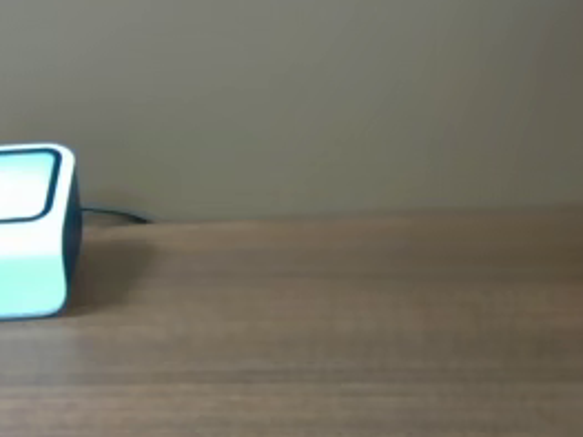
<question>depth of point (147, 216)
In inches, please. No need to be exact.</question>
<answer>Roughly 25 in from the viewpoint.</answer>
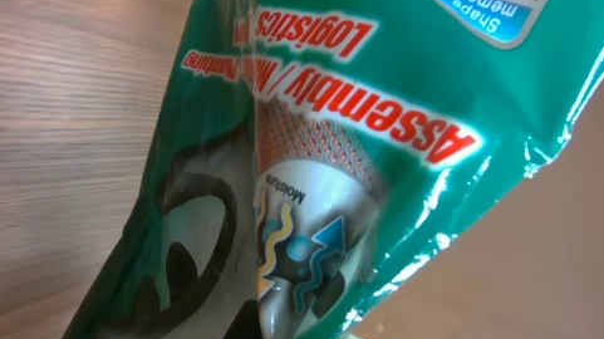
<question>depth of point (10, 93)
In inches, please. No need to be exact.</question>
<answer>Roughly 6 in from the viewpoint.</answer>
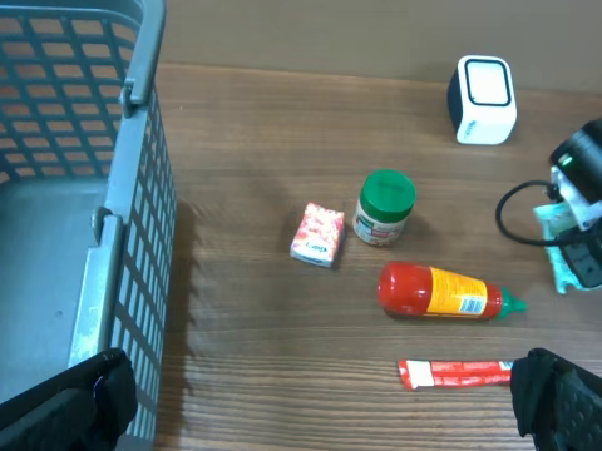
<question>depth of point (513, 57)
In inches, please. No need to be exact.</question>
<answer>Roughly 27 in from the viewpoint.</answer>
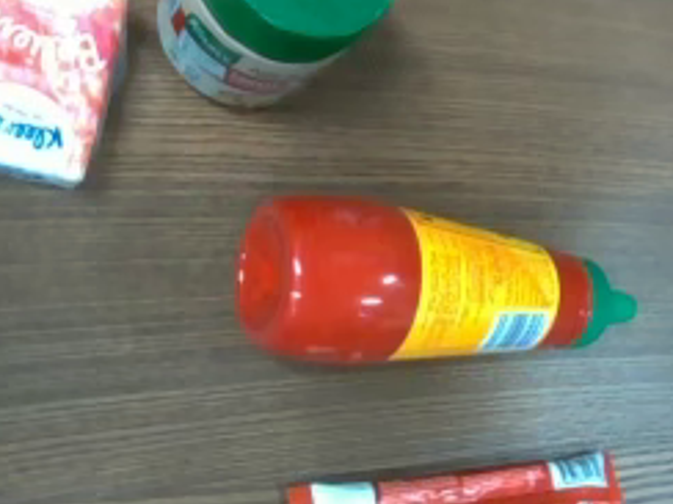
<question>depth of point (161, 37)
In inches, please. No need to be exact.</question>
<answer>Roughly 14 in from the viewpoint.</answer>
